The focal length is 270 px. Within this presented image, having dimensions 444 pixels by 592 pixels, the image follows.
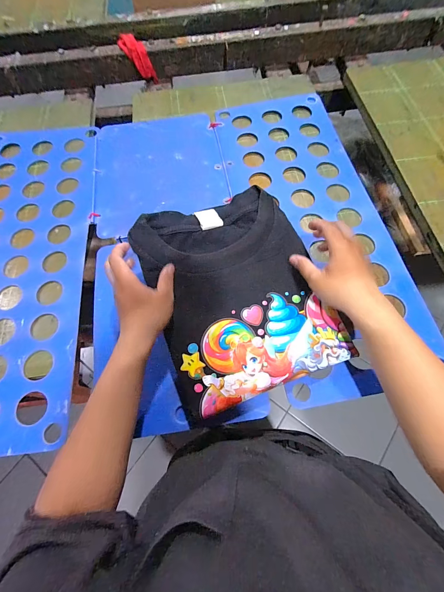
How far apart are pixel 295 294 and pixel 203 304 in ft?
0.40

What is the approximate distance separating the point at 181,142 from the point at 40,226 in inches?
11.84

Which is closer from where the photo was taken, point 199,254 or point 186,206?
point 199,254

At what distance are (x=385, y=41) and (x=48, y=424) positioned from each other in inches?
40.54

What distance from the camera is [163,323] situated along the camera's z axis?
1.001 feet

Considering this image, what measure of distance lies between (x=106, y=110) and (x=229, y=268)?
56.6 centimetres

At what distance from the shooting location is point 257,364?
317mm

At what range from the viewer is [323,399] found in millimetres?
340

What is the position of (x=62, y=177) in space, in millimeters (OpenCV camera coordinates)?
(-294, -218, 490)

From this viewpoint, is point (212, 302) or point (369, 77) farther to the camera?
point (369, 77)

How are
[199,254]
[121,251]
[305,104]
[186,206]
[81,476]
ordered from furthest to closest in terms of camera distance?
[305,104] > [186,206] > [199,254] > [121,251] > [81,476]

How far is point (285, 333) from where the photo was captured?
328 mm

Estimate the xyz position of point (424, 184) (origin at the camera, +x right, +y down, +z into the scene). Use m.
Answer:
(0.351, -0.194, 0.462)

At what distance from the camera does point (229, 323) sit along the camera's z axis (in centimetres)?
33.3

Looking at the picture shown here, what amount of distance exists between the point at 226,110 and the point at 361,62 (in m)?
0.38

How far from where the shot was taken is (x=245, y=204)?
1.252 ft

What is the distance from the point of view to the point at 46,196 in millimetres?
477

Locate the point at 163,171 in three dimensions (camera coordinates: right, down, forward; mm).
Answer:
(-107, -230, 492)

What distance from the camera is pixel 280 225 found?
38.2cm

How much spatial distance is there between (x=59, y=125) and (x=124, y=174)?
8.45 inches

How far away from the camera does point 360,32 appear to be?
618mm

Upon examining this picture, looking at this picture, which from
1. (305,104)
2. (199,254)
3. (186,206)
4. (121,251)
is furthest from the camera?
(305,104)

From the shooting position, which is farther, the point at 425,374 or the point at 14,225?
the point at 14,225
